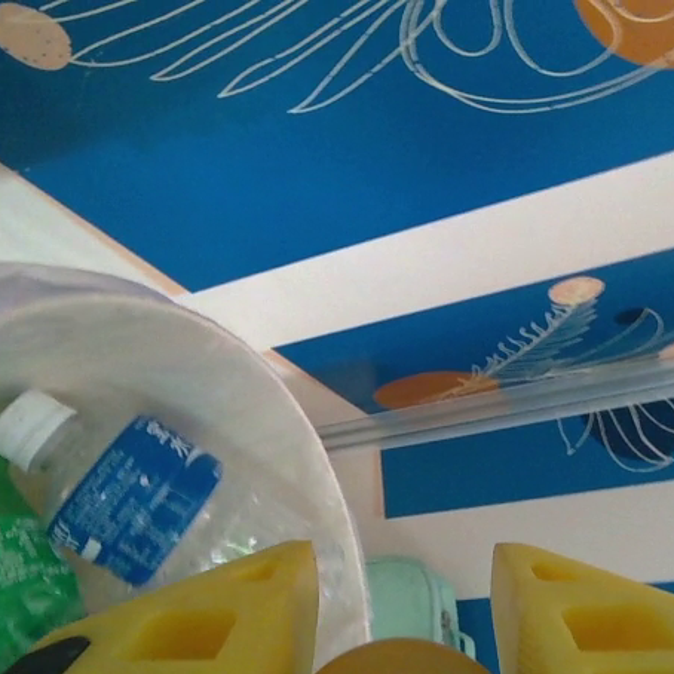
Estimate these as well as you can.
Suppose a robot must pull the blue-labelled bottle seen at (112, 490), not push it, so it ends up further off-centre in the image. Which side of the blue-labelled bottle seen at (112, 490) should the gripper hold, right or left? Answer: left
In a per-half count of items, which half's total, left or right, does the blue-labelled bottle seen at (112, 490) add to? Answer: left
